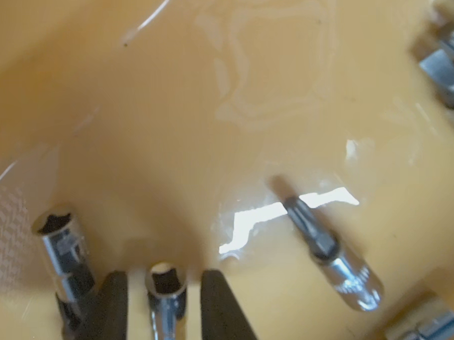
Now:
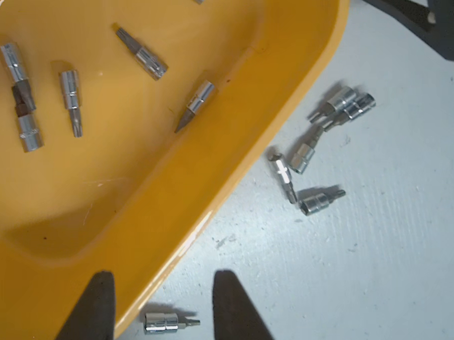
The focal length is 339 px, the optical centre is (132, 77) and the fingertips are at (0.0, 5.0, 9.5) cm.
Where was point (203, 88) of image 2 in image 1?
[435, 319]
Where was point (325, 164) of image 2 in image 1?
out of view
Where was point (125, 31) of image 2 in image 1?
[307, 210]
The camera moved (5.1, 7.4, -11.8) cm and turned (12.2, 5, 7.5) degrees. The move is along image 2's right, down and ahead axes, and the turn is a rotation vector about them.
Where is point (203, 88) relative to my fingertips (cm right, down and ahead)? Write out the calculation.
Same point in image 1: (435, 319)
Lens distortion: small
With the camera's turn undone = (435, 319) rotated by (-12.2, -5, -7.5) degrees = (468, 373)
Shift in y = 373 - 88 = 285 px
Pixels from centre = 373 - 77 = 296 px
Depth = (focal length * move down - pixels from centre * move ahead) / shift = (339 * 7.4 - 296 * (-11.8)) / 285 = (2508.6 - (-3492.8)) / 285 = 6001.4 / 285 = 21.1 cm
Right of the camera = (x - centre x) * depth / focal length = (203 - 132) * 21.1 / 339 = 4.4 cm
Down from the camera = (y - centre y) * depth / focal length = (88 - 77) * 21.1 / 339 = 0.7 cm
From the fingertips = (right, down, depth) - fingertips = (4.4, 0.7, 21.1) - (0.0, 5.0, 9.5) = (4.4, -4.3, 11.6) cm
If I closed now, would that point be between the fingertips? no
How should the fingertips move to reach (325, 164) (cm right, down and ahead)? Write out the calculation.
Same point in image 1: out of view, so can't triangulate
Depth by eye: about 24.0 cm
Right of the camera: about 13.6 cm
Down from the camera: about 5.8 cm
From the fingertips = (right, down, depth) - fingertips = (13.6, 5.8, 24.0) - (0.0, 5.0, 9.5) = (13.6, 0.8, 14.5) cm
If I closed now, would that point be between the fingertips? no
